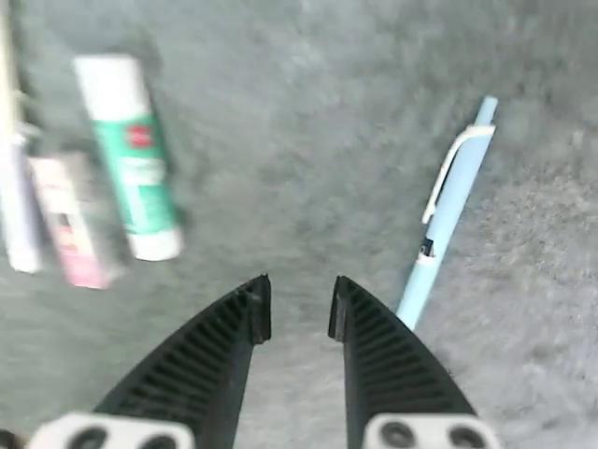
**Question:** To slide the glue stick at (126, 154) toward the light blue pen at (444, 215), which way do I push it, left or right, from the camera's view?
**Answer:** right

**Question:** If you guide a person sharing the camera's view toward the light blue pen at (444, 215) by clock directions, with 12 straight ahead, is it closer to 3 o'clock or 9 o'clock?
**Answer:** 3 o'clock

